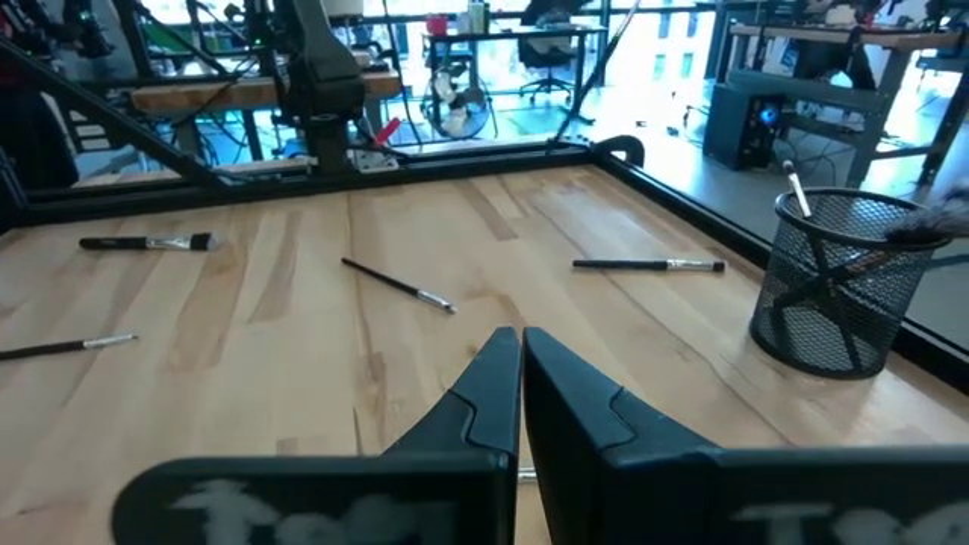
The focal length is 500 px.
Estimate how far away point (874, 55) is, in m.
2.73
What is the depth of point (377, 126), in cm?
159.1
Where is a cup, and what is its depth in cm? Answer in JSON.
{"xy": [838, 288], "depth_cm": 29.3}
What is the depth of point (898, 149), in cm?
282.6
